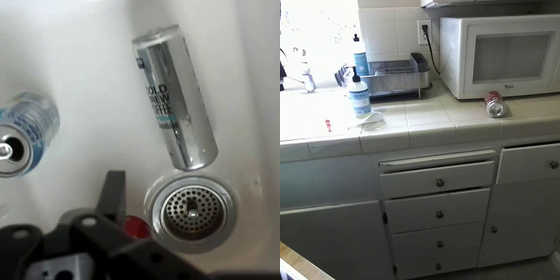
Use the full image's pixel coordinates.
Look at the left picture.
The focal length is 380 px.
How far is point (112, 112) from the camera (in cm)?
44.6
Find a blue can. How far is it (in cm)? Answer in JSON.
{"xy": [15, 134], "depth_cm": 34.4}
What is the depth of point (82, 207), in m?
0.499
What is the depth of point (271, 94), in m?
0.375
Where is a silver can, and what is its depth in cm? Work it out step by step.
Location: (178, 101)
Endpoints: (154, 30), (197, 169)
Span in the image = sqrt((197 - 154)^2 + (169 - 30)^2) = 145 px
Real span: about 16.0 cm
Depth = focal length * real span / span in the image = 380 * 16.0 / 145 = 41.9 cm
